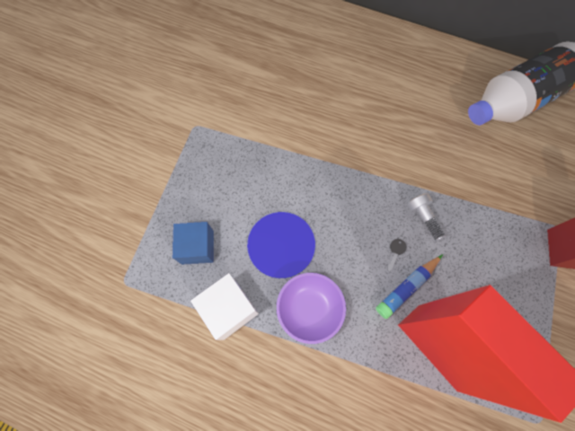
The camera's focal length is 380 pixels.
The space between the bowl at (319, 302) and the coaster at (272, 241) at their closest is 1.3cm.
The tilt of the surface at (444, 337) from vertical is 0°.
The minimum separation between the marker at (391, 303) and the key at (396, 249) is 2.0cm.
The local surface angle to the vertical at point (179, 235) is 90°.
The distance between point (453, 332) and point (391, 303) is 12.8cm.
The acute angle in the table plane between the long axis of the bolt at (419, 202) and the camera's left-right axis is 66°.
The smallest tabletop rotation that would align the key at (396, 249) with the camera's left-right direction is 55°.
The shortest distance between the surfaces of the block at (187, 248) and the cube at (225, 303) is 3.6cm.
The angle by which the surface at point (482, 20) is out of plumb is 0°.
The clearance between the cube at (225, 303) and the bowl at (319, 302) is 2.3cm.
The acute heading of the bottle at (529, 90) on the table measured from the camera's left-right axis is 30°.
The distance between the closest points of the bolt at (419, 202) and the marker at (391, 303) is 1.7cm.
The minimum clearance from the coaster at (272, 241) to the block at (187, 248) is 4.4cm.
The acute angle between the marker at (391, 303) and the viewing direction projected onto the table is 51°.
